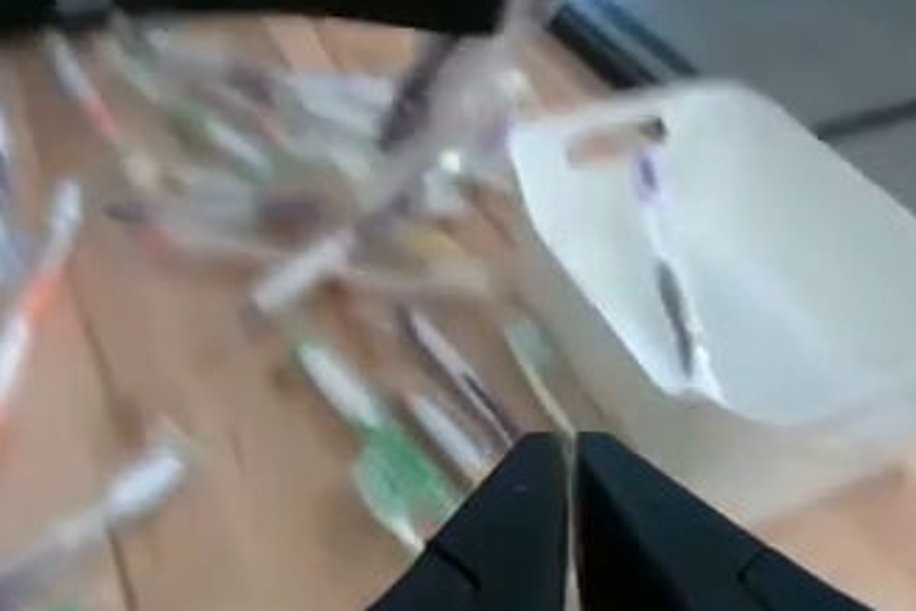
For the white bin @ (855, 318), is its width over 10 centimetres? (yes/no)
yes
what is distance of the white bin @ (855, 318) to the camera
Report lengths in centimetres. Number only.
40.8
